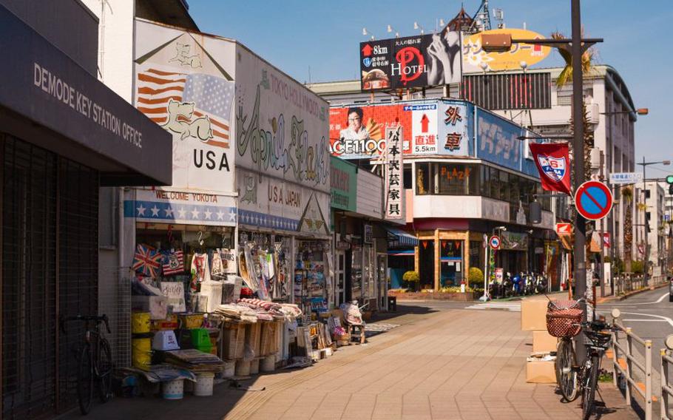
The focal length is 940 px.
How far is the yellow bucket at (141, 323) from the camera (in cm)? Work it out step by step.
Endpoints: (141, 312), (141, 333)
True size: about 32.0 cm
Apparent size = 333 - 312 = 21 px
Distance = focal length * true size / apparent size = 940 * 32.0 / 21 = 1432.4 cm
